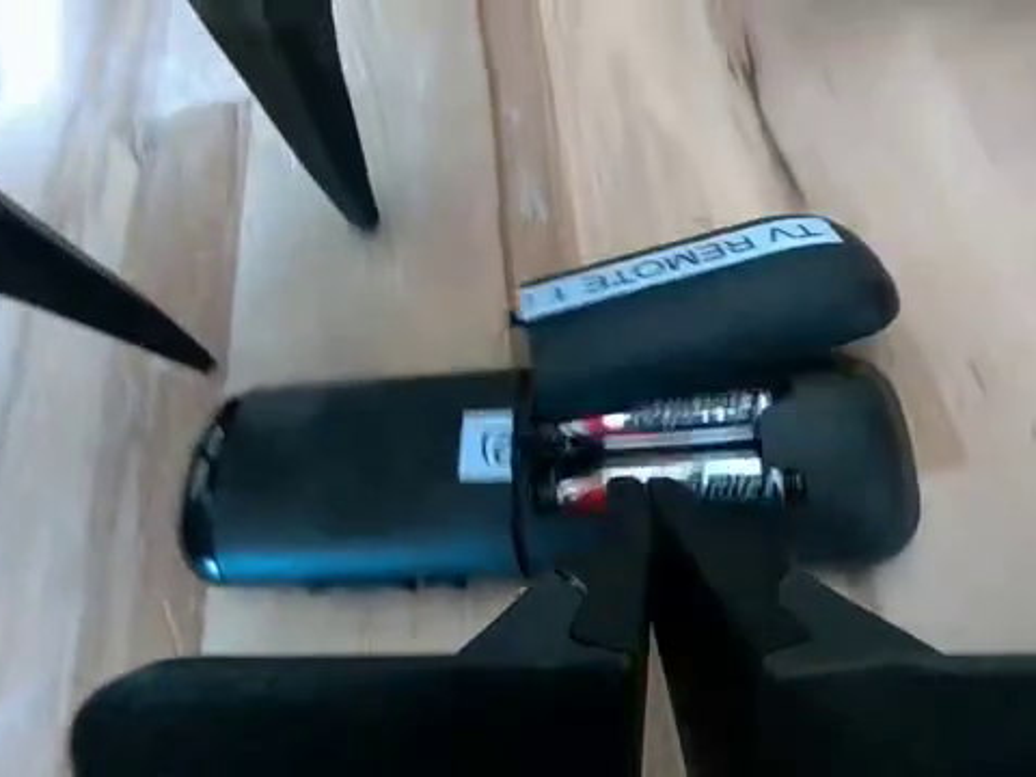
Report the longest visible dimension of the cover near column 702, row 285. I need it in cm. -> 6.7
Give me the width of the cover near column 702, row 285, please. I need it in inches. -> 1.2
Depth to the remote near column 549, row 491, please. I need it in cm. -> 12.5
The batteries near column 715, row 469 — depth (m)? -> 0.122
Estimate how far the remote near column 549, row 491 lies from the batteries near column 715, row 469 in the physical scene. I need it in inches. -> 1.2
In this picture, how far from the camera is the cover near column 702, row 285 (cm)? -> 12.8
